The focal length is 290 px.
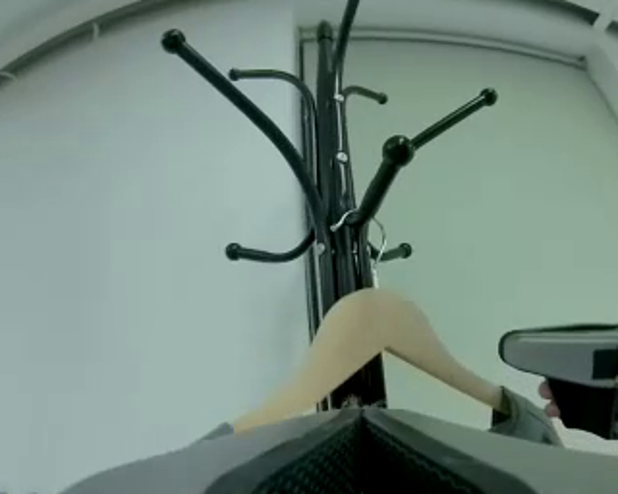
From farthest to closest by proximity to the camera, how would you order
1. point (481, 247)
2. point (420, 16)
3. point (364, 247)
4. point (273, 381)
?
point (420, 16) → point (481, 247) → point (273, 381) → point (364, 247)

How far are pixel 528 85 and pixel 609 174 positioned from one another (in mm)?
563

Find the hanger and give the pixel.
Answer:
(367, 338)

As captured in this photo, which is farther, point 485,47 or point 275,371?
point 485,47

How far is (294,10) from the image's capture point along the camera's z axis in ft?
3.67

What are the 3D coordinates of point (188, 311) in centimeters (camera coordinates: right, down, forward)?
(-26.6, 13.8, 61.9)

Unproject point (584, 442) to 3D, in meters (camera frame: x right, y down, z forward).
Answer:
(0.829, 0.609, 0.538)

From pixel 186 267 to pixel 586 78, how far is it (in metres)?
2.13

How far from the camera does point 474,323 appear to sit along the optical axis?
711mm

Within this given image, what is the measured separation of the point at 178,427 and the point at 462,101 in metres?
1.40

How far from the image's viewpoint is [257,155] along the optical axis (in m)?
0.76

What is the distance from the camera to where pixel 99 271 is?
27.07 inches

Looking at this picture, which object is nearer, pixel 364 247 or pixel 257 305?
pixel 364 247

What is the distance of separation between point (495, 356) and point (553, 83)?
4.618ft

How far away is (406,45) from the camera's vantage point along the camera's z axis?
1.17m

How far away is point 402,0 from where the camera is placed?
41.43 inches

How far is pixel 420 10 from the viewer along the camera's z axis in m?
1.08

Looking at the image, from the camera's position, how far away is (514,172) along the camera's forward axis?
0.88 metres
